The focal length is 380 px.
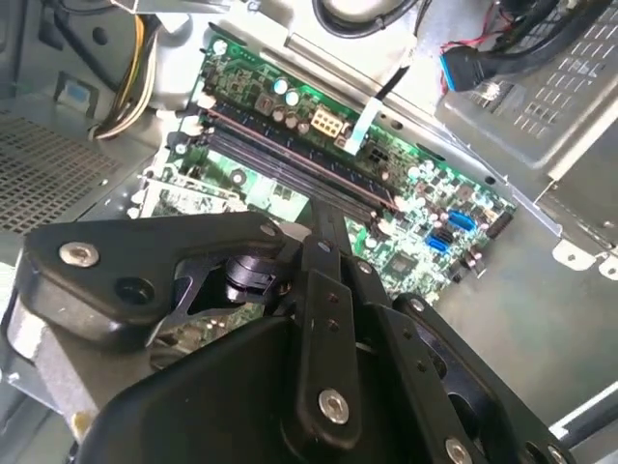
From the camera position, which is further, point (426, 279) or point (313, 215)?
point (426, 279)

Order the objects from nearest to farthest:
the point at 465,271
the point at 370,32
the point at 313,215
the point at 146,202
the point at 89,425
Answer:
the point at 89,425
the point at 313,215
the point at 370,32
the point at 146,202
the point at 465,271

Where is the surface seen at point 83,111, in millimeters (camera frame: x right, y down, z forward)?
(-155, -83, 261)

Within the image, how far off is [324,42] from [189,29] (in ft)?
0.279

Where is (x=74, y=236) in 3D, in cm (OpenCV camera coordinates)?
(-4.5, 0.1, 7.4)

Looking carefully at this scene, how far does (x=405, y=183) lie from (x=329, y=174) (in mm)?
62

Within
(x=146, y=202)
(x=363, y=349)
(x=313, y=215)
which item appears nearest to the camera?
(x=363, y=349)

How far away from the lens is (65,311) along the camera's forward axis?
0.064 metres

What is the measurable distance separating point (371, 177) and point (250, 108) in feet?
0.309

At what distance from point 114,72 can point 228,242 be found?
214 mm

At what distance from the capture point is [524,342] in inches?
9.21

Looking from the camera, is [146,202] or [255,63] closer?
[255,63]

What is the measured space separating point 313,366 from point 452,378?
0.161 feet

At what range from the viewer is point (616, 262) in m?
0.138

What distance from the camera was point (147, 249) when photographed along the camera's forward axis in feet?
0.263

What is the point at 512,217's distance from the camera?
0.931 feet

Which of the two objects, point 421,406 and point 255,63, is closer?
point 421,406

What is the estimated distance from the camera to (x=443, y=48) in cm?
23.9

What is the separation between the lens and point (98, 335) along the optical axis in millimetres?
65

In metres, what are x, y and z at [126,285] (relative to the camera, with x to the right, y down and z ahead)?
(-0.034, 0.010, 0.070)

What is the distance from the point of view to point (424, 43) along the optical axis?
0.791 ft

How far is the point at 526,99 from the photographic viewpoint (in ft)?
0.557
